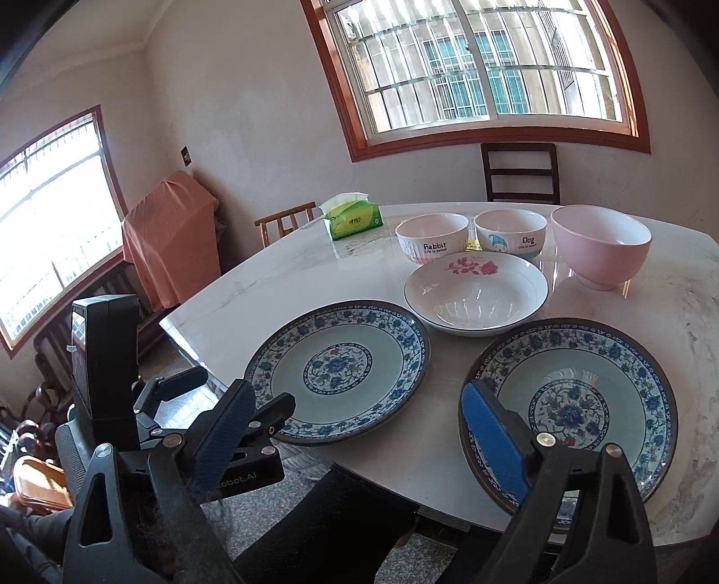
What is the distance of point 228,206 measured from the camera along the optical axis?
2118 millimetres

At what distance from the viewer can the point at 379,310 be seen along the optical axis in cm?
31.0

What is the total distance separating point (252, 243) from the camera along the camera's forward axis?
2.22 m

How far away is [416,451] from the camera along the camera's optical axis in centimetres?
17.9

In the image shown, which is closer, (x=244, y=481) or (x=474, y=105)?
(x=244, y=481)

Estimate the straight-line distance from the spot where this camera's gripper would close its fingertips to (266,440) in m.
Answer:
0.07

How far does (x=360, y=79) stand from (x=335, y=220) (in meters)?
1.21

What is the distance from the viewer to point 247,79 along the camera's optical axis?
4.206 feet

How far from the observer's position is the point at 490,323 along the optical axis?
0.27 meters

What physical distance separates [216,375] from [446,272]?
0.33 m

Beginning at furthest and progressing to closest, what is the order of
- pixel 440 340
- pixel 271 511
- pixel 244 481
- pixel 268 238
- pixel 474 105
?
pixel 268 238 > pixel 474 105 > pixel 271 511 > pixel 440 340 > pixel 244 481

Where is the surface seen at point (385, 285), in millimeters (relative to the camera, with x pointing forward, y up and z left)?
(400, 28, -39)

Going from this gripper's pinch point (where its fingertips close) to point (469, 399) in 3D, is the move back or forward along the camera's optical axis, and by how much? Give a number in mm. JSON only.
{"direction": "back", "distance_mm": 26}

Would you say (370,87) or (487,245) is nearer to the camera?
(487,245)

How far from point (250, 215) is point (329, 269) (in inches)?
72.36

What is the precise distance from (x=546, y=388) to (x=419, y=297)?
179 mm

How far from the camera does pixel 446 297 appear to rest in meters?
0.33

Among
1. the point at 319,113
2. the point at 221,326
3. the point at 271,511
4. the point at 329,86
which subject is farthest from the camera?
the point at 319,113

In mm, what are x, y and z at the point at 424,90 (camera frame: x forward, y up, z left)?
(1090, 1110, -343)

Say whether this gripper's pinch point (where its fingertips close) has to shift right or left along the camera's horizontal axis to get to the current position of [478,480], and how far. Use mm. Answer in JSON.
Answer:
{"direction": "right", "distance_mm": 71}

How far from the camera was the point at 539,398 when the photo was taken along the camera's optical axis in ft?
0.58

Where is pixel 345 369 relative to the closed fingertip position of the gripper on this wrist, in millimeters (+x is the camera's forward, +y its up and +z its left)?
(141, -27, 14)

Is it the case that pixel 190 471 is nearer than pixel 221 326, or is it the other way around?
pixel 190 471

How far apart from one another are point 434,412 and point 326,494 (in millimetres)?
177

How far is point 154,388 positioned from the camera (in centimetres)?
17.2

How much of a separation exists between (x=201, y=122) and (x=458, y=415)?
264.8 centimetres

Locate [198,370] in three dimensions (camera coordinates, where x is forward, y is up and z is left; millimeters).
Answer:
(209, -57, 140)
